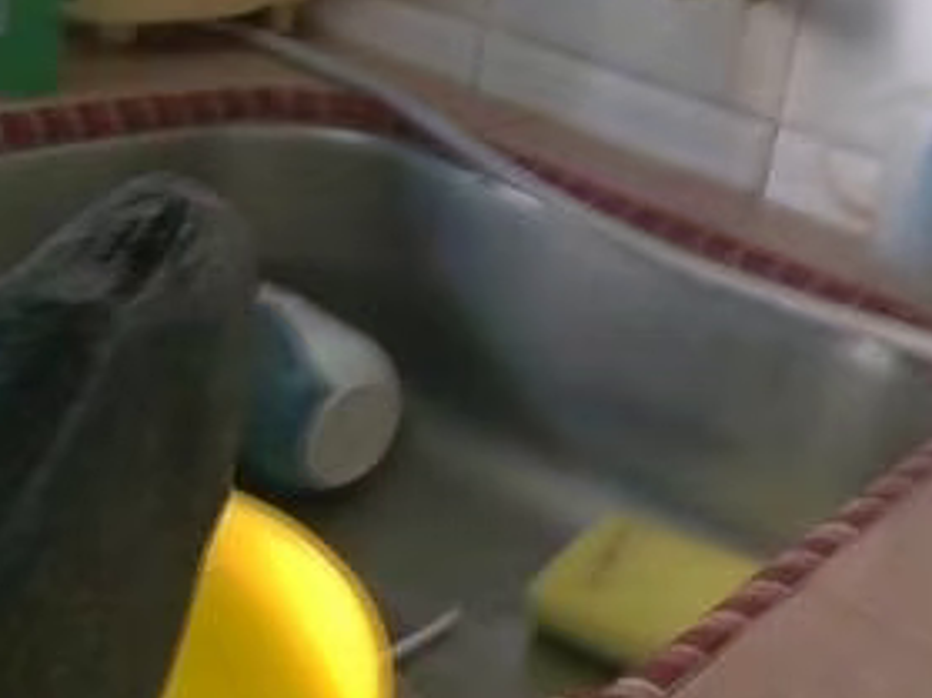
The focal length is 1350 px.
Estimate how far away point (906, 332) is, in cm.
50.6
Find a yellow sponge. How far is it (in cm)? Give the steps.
Position in the image: (633, 582)
Endpoints: (560, 641), (690, 536)
Apparent size = sqrt((690 - 560)^2 + (641 - 536)^2) = 167 px
Actual size: about 7.3 cm
Distance = focal length * actual size / apparent size = 1350 * 7.3 / 167 = 59.0 cm
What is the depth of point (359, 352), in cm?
61.8
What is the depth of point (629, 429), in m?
0.605
